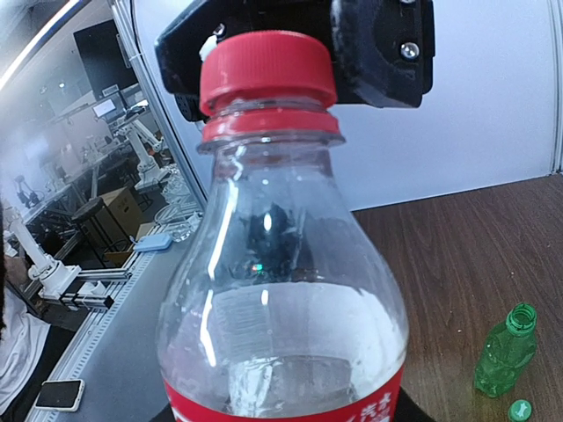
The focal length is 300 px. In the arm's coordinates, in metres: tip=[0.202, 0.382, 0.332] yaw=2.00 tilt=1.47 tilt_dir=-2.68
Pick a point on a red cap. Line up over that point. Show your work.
Red cap: pixel (265, 63)
Spot straight below the gripper: (290, 369)
Error right in the picture ≈ 0.020 m, ignoring height (the point only appears left of the landing spot because of the viewpoint)
Error up in the picture ≈ 0.014 m
Picture right, in the arm's axes = (cos(yaw), sin(yaw)) = (cos(2.00), sin(2.00)) = (-0.416, 0.909)
Picture up, in the arm's axes = (-sin(yaw), cos(yaw)) = (-0.909, -0.416)
Move = error right * picture right + error up * picture up = 0.020 * (-0.416, 0.909) + 0.014 * (-0.909, -0.416) = (-0.021, 0.012) m
Goal = tip + move = (0.202, 0.382) + (-0.021, 0.012) = (0.181, 0.394) m
Length of the move = sqrt((-0.021)^2 + 0.012^2) = 0.024 m
Already lined up (within 0.02 m)? 0.024 >= 0.02, so no
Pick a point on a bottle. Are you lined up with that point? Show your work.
Bottle: pixel (508, 351)
Spot straight below the gripper: (290, 369)
Error right in the picture ≈ 0.172 m
Error up in the picture ≈ 0.066 m
Picture right, in the arm's axes = (cos(yaw), sin(yaw)) = (cos(2.00), sin(2.00)) = (-0.416, 0.909)
Picture up, in the arm's axes = (-sin(yaw), cos(yaw)) = (-0.909, -0.416)
Move = error right * picture right + error up * picture up = 0.172 * (-0.416, 0.909) + 0.066 * (-0.909, -0.416) = (-0.132, 0.129) m
Goal = tip + move = (0.202, 0.382) + (-0.132, 0.129) = (0.070, 0.511) m
Length of the move = sqrt((-0.132)^2 + 0.129^2) = 0.185 m
Lined up (within 0.02 m)? 0.185 >= 0.02, so no
